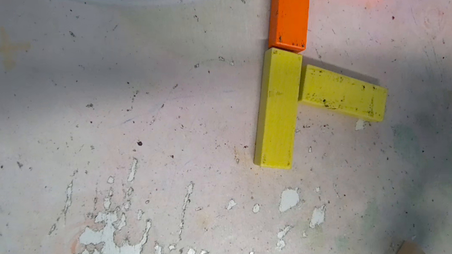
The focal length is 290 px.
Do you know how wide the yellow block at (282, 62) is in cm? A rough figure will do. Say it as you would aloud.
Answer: Three centimetres
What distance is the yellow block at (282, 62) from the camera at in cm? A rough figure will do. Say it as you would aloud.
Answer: Twenty-three centimetres
